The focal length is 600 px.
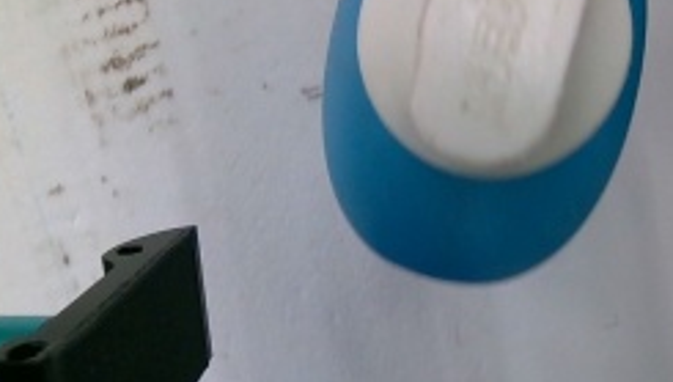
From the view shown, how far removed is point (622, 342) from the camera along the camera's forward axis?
9.94 inches

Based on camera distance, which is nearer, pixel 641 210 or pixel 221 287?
pixel 641 210

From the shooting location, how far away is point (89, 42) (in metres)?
0.289

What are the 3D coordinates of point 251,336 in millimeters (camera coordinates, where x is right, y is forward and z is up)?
(-39, 280, -68)

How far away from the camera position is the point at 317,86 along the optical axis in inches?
10.78

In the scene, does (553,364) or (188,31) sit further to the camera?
(188,31)

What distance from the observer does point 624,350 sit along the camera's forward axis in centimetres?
25.2

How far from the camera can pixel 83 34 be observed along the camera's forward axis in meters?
0.290

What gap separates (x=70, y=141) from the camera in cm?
29.2

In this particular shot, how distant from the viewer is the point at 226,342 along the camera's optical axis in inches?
11.09

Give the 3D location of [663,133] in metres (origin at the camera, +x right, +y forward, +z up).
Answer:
(0.144, 0.250, 0.026)

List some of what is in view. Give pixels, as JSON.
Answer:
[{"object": "bottle", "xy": [487, 207]}]

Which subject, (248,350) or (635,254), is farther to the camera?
(248,350)

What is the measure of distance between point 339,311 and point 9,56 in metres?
0.189

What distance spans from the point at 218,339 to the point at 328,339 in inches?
2.04

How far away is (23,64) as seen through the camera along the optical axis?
0.294 m

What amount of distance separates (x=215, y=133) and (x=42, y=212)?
9.1 centimetres
